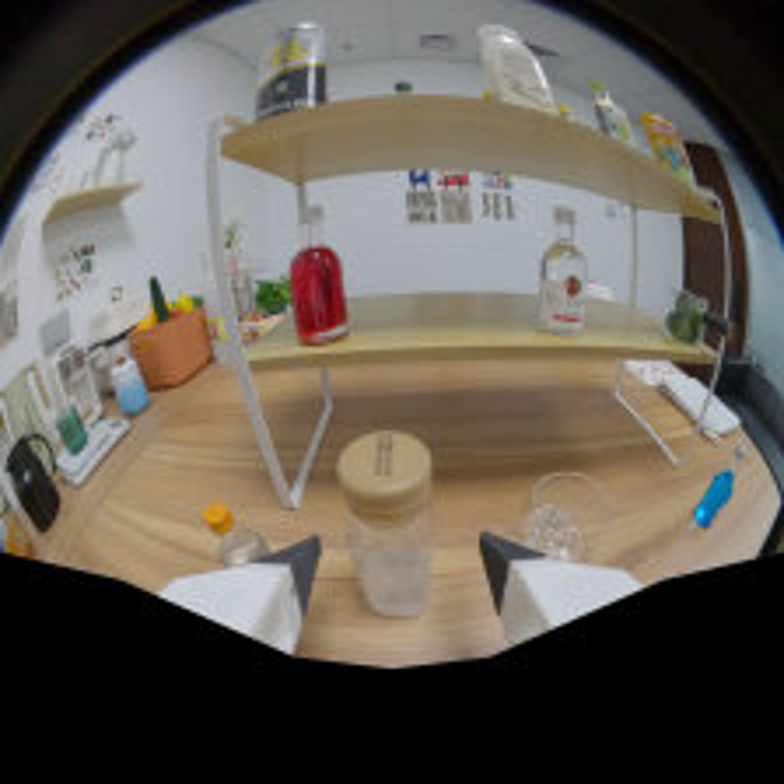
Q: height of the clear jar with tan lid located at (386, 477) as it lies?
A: It's 0.146 m tall.
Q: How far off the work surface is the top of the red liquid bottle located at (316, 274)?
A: It reaches 0.248 m.
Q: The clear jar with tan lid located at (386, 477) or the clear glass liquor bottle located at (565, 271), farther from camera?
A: The clear glass liquor bottle is further away.
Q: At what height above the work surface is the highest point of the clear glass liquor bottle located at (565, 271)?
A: It reaches 0.249 m.
